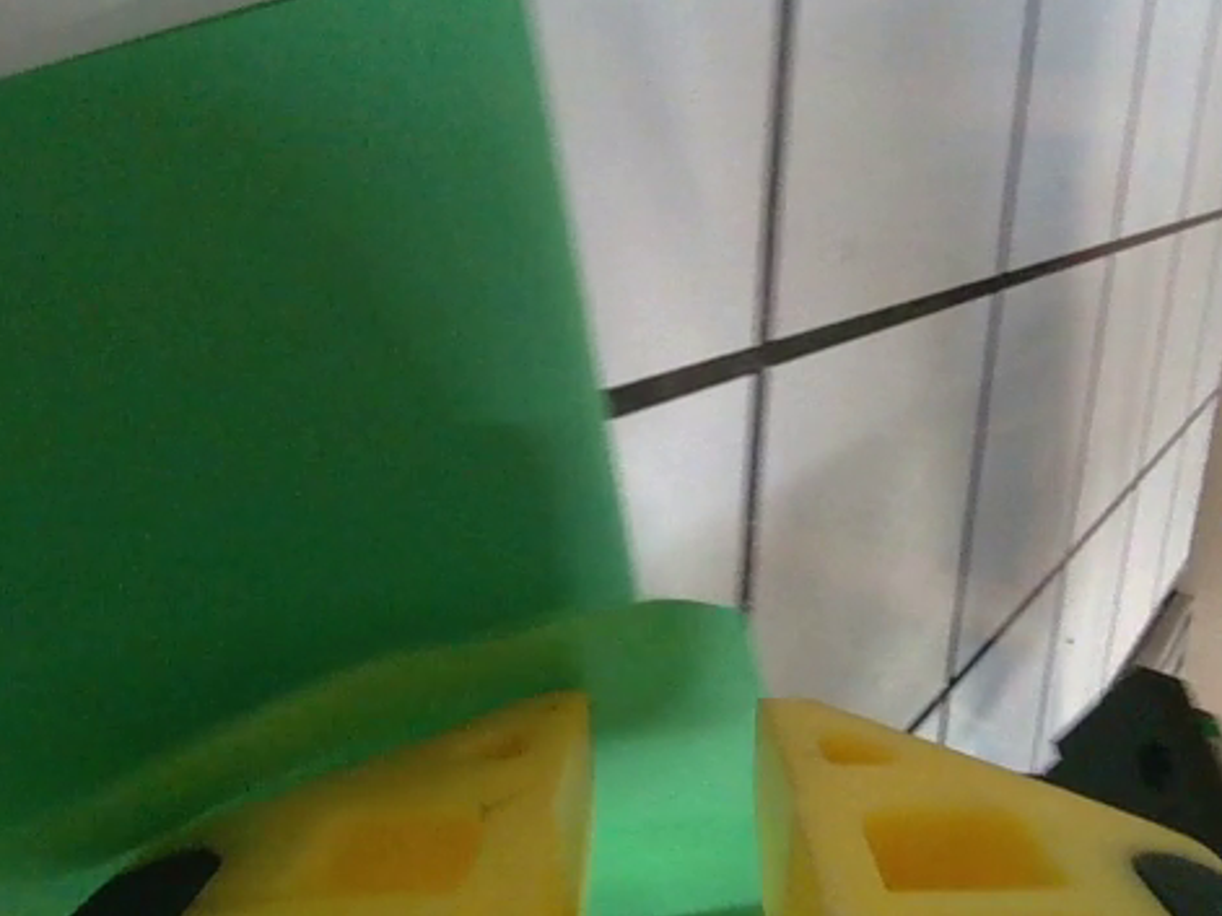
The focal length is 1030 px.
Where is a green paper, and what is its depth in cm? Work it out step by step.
Pixel: (219, 411)
Edges: (75, 59), (252, 708)
Size in pixels = sqrt((252 - 75)**2 + (708 - 59)**2) = 673 px
Physical size ~ 5.2 cm
Distance = focal length * physical size / size in pixels = 1030 * 5.2 / 673 = 8.0 cm
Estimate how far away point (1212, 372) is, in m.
0.525
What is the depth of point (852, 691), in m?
0.199
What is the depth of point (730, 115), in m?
0.129
